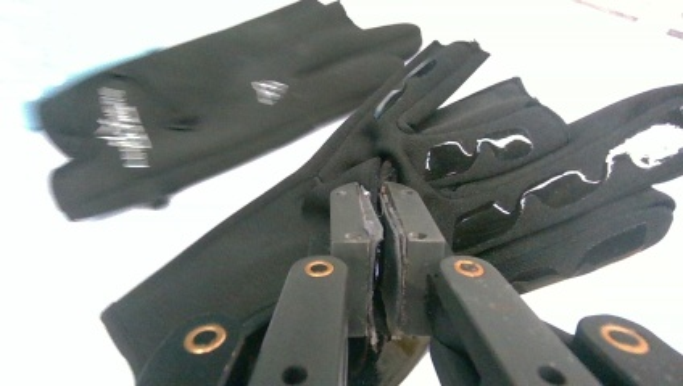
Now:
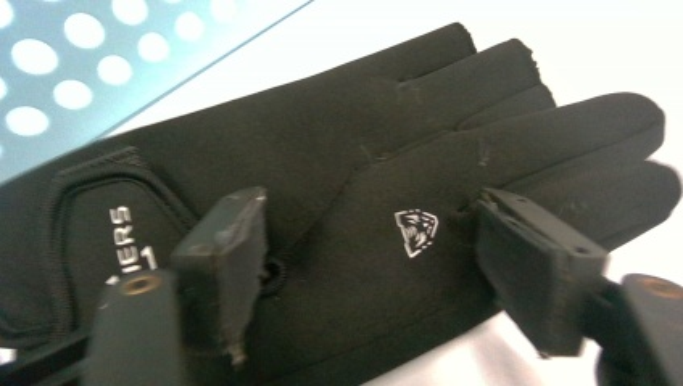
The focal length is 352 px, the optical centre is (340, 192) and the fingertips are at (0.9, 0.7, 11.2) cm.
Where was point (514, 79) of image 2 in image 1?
[333, 16]
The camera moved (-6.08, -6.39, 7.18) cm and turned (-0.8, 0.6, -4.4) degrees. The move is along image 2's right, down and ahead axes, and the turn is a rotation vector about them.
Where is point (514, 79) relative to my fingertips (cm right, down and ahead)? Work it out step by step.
Match in image 1: (333, 16)
Lens distortion: small
Without the rotation = (333, 16) rotated by (0.8, -0.6, 4.4) degrees = (343, 10)
Shift in x = 343 - 514 = -171 px
Pixels from centre = 343 - 340 = 3 px
Depth = (focal length × move right - pixels from centre × move ahead) / shift = (352 × (-6.08) - 3 × 7.18) / (-171) = (-2140.16 - 21.54) / (-171) = -2161.7 / (-171) = 12.6 cm
Right of the camera = (x - centre x) × depth / focal length = (514 - 340) × 12.6 / 352 = 6.2 cm
Down from the camera = (y - centre y) × depth / focal length = (79 - 192) × 12.6 / 352 = -4.0 cm
Offset = (right, down, depth) - fingertips = (6.2, -4.0, 12.6) - (0.9, 0.7, 11.2) = (5.3, -4.7, 1.4) cm
Between the fingers? no
